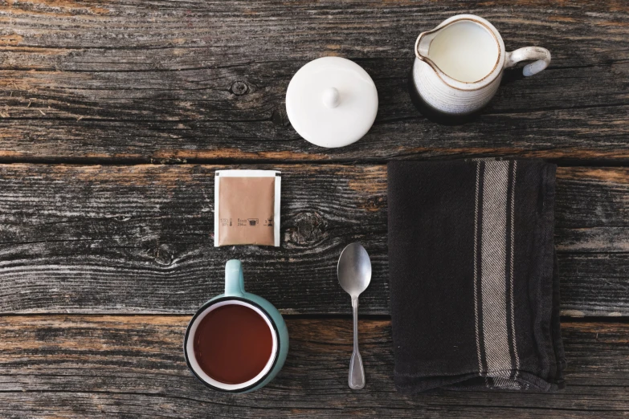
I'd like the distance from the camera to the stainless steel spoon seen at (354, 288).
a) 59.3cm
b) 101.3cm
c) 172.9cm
a)
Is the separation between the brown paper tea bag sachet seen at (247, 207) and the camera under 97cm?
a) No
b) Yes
b)
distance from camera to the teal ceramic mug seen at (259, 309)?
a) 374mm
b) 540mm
b)
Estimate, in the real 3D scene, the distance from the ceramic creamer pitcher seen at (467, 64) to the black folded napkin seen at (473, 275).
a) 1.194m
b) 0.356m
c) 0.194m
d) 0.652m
c)
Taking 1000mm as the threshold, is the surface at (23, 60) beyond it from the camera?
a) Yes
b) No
b)
